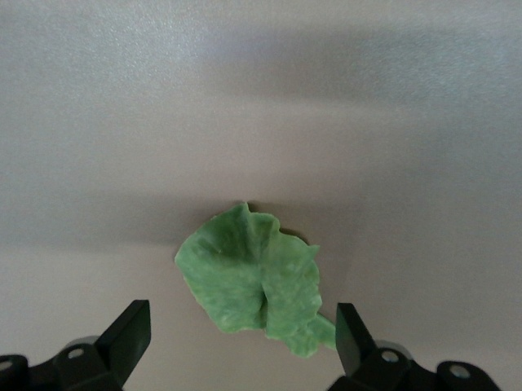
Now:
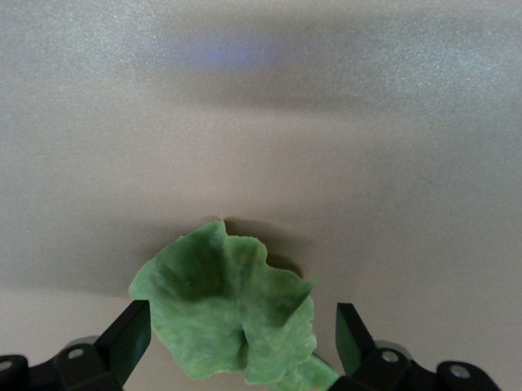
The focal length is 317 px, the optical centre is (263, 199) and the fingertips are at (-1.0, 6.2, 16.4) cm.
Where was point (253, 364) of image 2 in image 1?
[271, 319]
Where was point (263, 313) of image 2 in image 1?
[278, 272]
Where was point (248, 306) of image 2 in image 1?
[266, 268]
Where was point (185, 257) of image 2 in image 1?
[218, 232]
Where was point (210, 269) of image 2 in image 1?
[237, 240]
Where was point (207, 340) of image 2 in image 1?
[235, 300]
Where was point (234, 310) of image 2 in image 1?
[256, 273]
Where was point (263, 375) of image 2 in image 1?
[279, 330]
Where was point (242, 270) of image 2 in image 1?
[261, 240]
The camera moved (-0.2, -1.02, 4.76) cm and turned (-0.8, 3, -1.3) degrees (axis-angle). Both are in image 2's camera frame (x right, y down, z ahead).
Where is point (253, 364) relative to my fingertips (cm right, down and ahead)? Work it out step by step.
Match in image 1: (271, 319)
Lens distortion: small
With the camera's turn undone = (271, 319) rotated by (0.8, -3, 1.3) degrees = (252, 314)
Parallax in y = 314 − 364 = -50 px
Pixels from centre = 314 − 199 = 115 px
Depth = (focal length × move down − pixels from centre × move ahead) / parallax = (317 × (-1.02) − 115 × 4.76) / (-50) = (-323.34 − 547.4) / (-50) = -870.74 / (-50) = 17.4 cm
Right of the camera ≈ -0.6 cm
Down from the camera ≈ 9.2 cm
Offset = (right, down, depth) − fingertips = (-0.6, 9.2, 17.4) − (-1.0, 6.2, 16.4) = (0.4, 3.0, 1.0) cm
Between the fingers? no
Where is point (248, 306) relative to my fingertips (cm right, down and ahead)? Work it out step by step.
Match in image 1: (266, 268)
Lens distortion: small
With the camera's turn undone = (266, 268) rotated by (0.8, -3, 1.3) degrees = (248, 263)
Parallax in y = 263 − 306 = -43 px
Pixels from centre = 263 − 199 = 64 px
Depth = (focal length × move down − pixels from centre × move ahead) / parallax = (317 × (-1.02) − 64 × 4.76) / (-43) = (-323.34 − 304.64) / (-43) = -627.98 / (-43) = 14.6 cm
Right of the camera = (x − centre x) × depth / focal length = (248 − 263) × 14.6 / 317 = -0.7 cm
Down from the camera = (y − centre y) × depth / focal length = (306 − 199) × 14.6 / 317 = 4.9 cm
Offset = (right, down, depth) − fingertips = (-0.7, 4.9, 14.6) − (-1.0, 6.2, 16.4) = (0.3, -1.3, -1.8) cm
Between the fingers? maybe
